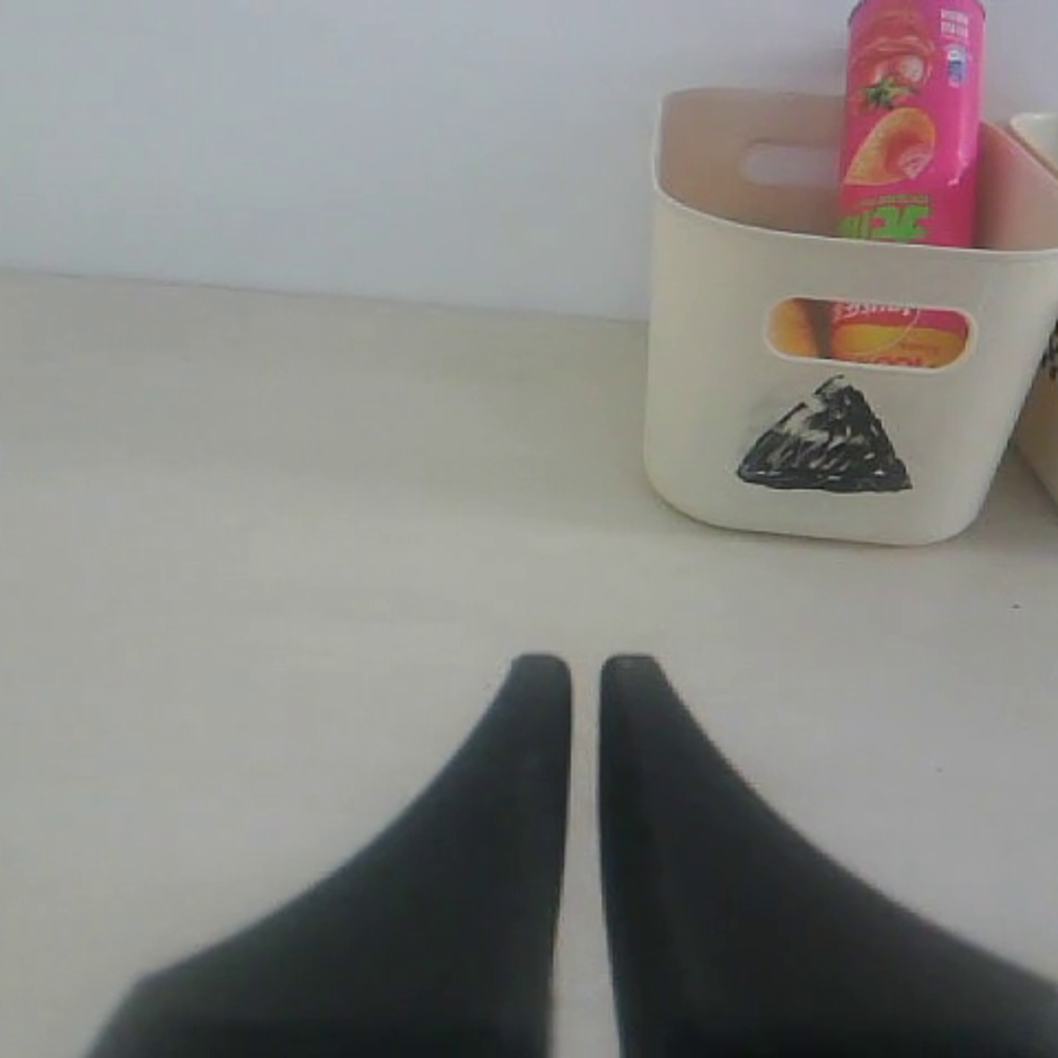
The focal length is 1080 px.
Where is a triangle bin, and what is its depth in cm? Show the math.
Pixel: (702, 333)
Endpoints: (651, 299), (1048, 340)
Apparent size = sqrt((1048 - 651)**2 + (340 - 299)**2) = 399 px
Actual size ~ 15.9 cm
Distance from the camera = focal length * actual size / apparent size = 1080 * 15.9 / 399 = 43.0 cm
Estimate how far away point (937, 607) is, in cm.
45.5
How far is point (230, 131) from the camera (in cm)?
63.2
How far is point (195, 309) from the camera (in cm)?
64.8
